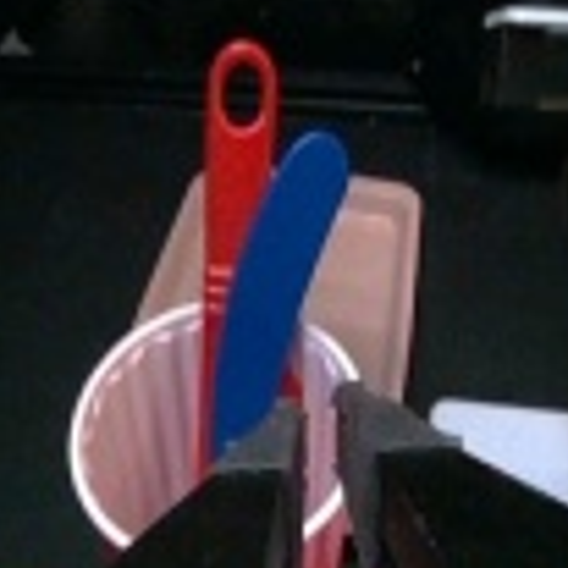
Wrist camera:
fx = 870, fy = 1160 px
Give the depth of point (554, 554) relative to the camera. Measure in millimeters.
86 millimeters
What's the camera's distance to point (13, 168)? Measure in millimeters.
571 millimeters
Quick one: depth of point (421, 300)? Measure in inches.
18.2 inches
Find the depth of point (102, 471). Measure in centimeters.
29.2 centimeters
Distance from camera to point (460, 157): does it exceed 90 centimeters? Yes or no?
no
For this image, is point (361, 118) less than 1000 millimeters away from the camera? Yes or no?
yes
